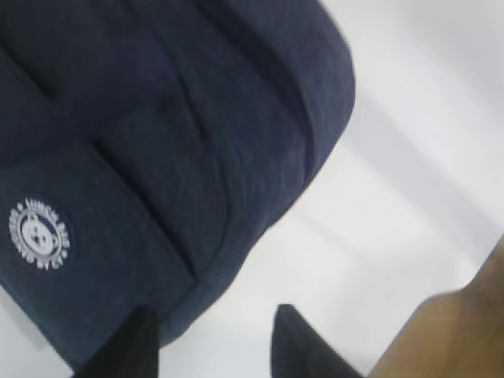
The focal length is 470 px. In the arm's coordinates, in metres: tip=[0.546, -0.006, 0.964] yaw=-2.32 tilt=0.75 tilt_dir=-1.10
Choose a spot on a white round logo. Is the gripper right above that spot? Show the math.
White round logo: at (39, 235)
Where the gripper would land: (114, 364)
Error right in the image ≈ -0.050 m
Error up in the image ≈ 0.057 m
Image right, in the arm's axes = (cos(yaw), sin(yaw)) = (cos(-2.32), sin(-2.32)) = (-0.681, -0.732)
Image up, in the arm's axes = (-sin(yaw), cos(yaw)) = (0.732, -0.681)
Move = error right × image right + error up × image up = -0.050 × (-0.681, -0.732) + 0.057 × (0.732, -0.681) = (0.076, -0.002) m
New position = tip + move = (0.546, -0.006) + (0.076, -0.002) = (0.622, -0.008) m
Length of the move = √(0.076² + (-0.002)²) = 0.076 m
Lined up (within 0.02 m)? 0.076 ≥ 0.02, so no
